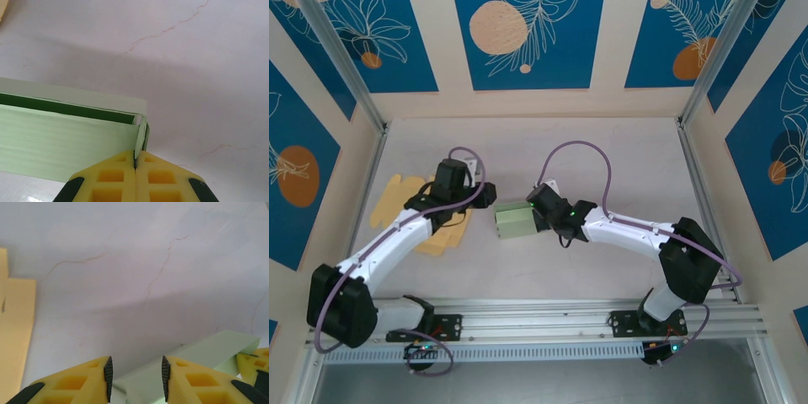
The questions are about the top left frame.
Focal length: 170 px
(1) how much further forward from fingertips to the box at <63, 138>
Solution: Approximately 0.017 m
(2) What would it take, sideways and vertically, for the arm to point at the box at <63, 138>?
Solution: Left: 0.048 m, then up: 0.001 m
